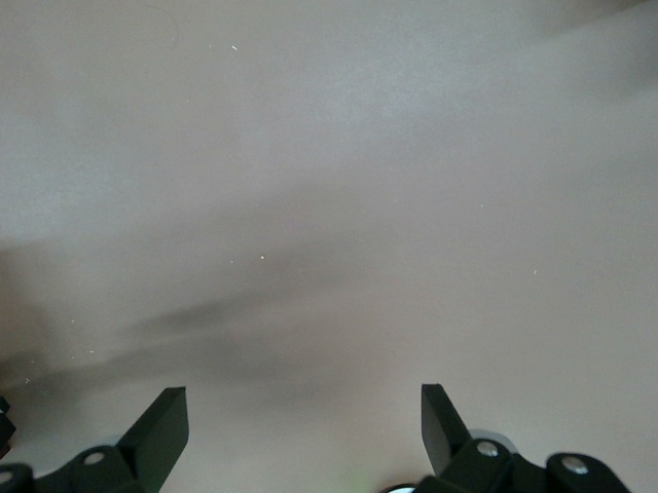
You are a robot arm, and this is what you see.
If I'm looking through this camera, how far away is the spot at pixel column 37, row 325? It's 23.7 inches away.
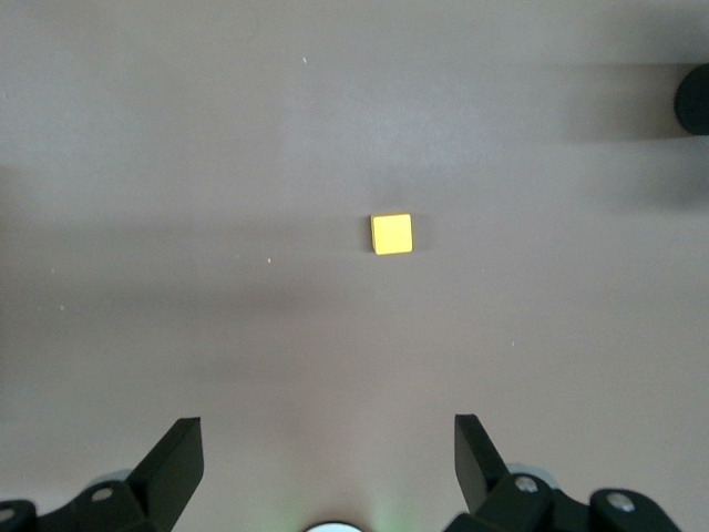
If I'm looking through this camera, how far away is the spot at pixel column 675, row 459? It's 28.0 inches away.
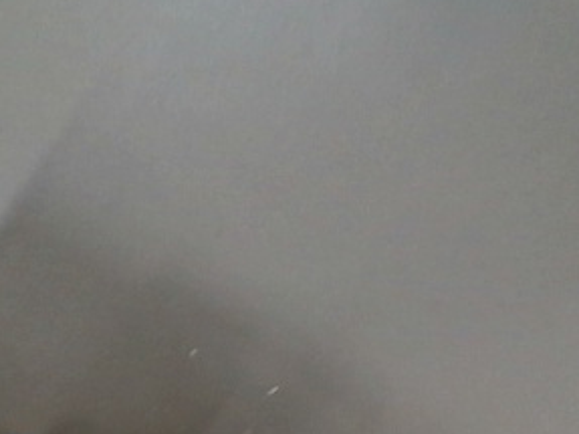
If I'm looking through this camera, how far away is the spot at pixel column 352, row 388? It's 19.1 inches away.
